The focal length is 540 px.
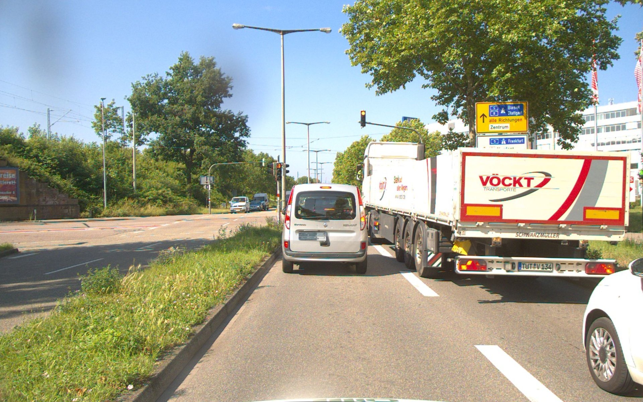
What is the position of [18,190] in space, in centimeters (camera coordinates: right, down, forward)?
(-2518, -60, 4415)

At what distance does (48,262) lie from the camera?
1471 centimetres

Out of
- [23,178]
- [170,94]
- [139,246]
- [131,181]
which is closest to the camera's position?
[139,246]

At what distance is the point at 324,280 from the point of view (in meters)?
10.1

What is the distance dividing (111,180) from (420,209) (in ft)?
153

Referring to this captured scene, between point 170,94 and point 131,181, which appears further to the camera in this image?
point 170,94

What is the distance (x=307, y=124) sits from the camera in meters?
65.3

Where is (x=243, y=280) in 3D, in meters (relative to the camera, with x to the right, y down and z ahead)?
(-1.34, 1.28, 8.79)

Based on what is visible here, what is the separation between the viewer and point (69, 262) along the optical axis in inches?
581

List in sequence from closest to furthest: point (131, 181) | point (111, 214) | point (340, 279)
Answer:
point (340, 279), point (111, 214), point (131, 181)

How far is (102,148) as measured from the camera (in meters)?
60.8

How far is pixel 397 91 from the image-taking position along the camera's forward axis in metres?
27.7

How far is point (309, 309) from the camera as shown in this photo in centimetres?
748

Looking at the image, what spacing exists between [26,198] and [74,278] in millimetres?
38842

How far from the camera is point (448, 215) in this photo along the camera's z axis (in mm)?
8319

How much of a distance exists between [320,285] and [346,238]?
1.54m

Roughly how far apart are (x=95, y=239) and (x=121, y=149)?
50.1 m

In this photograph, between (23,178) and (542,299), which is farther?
(23,178)

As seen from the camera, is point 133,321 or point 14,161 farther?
point 14,161

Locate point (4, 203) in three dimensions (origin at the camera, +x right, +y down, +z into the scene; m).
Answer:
(-25.97, 0.48, 43.54)

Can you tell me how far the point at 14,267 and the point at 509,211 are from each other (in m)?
12.3

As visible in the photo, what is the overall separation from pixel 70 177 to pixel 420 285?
47.0 m

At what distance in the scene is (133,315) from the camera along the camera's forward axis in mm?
5578
